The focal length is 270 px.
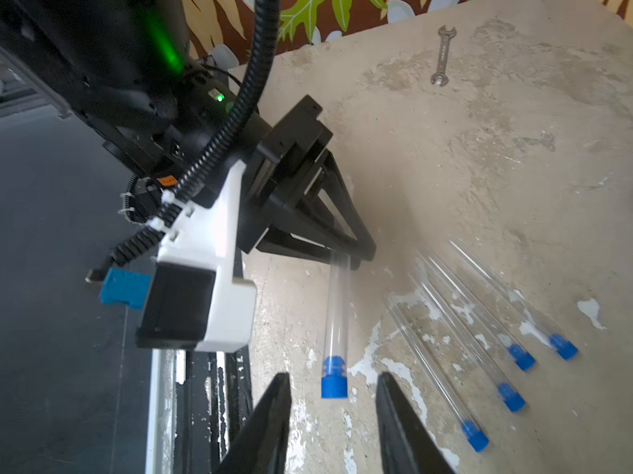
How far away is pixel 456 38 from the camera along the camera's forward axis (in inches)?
18.97

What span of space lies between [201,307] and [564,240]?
396mm

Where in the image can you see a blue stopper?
(511, 397)

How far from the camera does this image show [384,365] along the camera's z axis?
0.289 meters

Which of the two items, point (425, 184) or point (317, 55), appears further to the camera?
point (317, 55)

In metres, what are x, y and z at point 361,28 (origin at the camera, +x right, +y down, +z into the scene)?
(0.100, -0.431, 0.588)

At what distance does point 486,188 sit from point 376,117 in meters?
0.199

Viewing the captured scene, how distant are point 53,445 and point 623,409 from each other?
58.8 cm

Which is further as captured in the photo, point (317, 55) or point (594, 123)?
point (317, 55)

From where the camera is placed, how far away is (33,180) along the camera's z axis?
50.1cm

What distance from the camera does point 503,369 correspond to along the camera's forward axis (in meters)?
0.268

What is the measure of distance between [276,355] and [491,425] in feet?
0.751

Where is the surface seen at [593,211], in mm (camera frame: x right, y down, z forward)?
(345, -29, 314)

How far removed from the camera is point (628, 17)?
437 millimetres

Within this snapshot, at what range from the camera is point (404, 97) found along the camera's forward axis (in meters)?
0.444

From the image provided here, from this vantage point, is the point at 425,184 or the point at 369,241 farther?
the point at 425,184

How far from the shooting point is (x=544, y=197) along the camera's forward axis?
13.06 inches

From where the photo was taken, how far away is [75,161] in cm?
50.3
